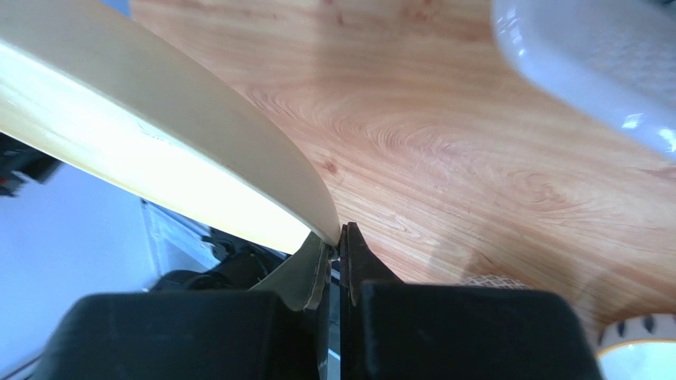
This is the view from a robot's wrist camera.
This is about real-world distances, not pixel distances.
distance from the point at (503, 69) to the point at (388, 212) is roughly 16.2 centimeters
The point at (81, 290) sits 63.9 centimeters from the camera.
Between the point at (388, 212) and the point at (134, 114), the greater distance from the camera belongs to the point at (388, 212).
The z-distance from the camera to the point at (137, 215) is 66.7 centimeters.
